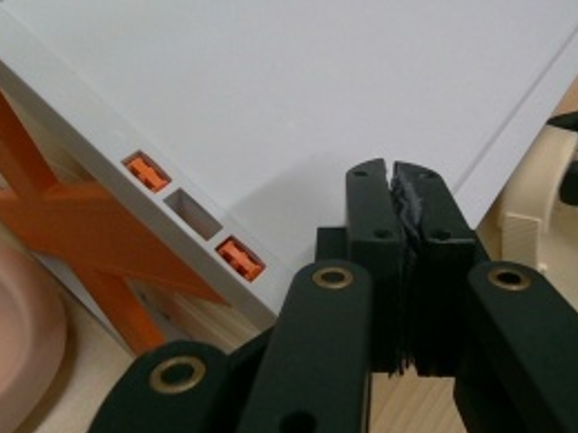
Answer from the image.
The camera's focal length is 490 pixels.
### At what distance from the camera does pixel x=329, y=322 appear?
Roughly 6.4 cm.

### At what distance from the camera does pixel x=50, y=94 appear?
Roughly 10.7 cm.

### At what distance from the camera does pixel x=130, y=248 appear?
Roughly 13.7 cm.

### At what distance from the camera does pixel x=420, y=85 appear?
Roughly 13.9 cm.

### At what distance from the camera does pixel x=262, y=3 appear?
Roughly 13.9 cm.

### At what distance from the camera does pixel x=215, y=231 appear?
Roughly 10.3 cm.

